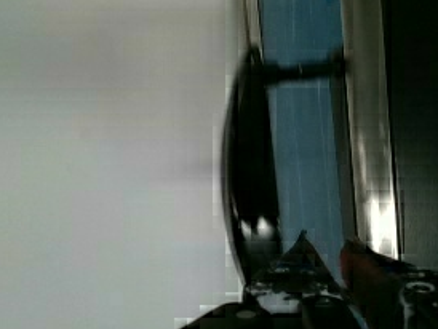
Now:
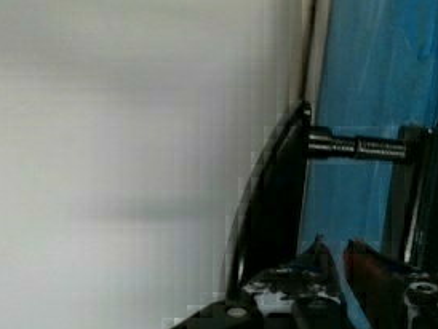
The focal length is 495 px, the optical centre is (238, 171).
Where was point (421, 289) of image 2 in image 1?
on the gripper
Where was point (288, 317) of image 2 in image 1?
on the gripper
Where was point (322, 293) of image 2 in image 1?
on the gripper
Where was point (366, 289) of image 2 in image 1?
on the gripper
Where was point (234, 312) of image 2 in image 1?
on the gripper
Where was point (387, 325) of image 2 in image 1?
on the gripper
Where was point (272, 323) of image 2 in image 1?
on the gripper
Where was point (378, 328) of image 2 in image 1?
on the gripper
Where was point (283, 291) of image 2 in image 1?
on the gripper
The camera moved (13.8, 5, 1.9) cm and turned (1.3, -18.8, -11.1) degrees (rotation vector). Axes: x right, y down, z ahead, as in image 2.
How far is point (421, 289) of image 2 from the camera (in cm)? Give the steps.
Same point in image 1: it moves with the camera, so can't triangulate
Depth ~ 12.3 cm
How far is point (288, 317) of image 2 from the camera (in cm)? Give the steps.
Same point in image 1: it moves with the camera, so can't triangulate
Depth ~ 11.0 cm
